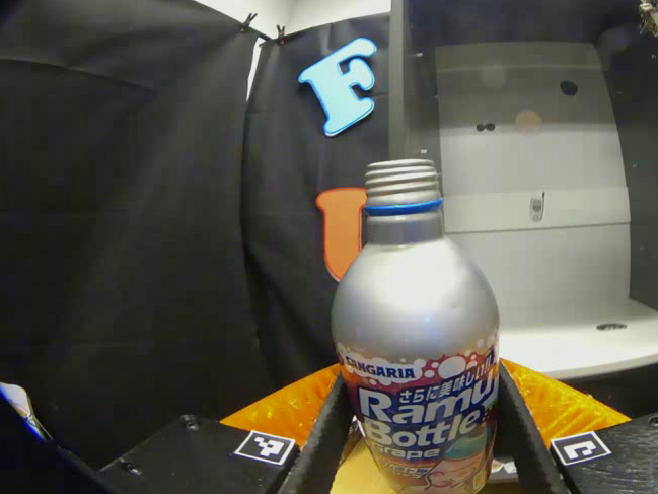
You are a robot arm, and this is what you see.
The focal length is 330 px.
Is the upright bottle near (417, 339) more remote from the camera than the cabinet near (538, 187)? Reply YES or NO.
NO
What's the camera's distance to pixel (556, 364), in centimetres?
Approx. 26.4 centimetres
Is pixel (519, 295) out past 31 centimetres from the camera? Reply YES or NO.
YES
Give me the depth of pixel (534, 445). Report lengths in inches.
Approx. 2.6 inches
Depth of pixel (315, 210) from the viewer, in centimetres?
Approx. 88.4 centimetres
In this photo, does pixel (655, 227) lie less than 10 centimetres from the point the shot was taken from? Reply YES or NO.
NO
